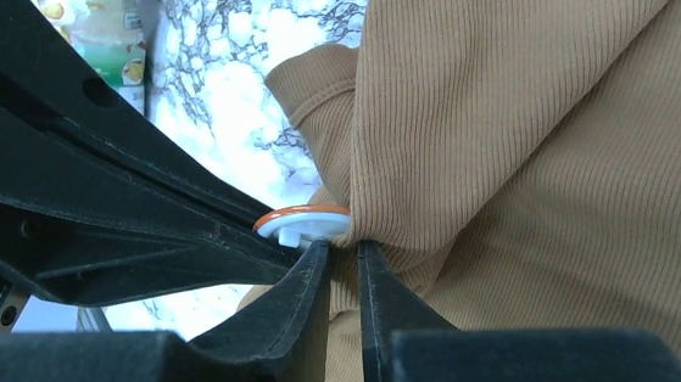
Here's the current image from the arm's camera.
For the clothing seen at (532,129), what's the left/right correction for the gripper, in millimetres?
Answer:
55 millimetres right.
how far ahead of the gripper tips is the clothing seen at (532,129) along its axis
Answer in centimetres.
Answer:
Around 2.1 centimetres.
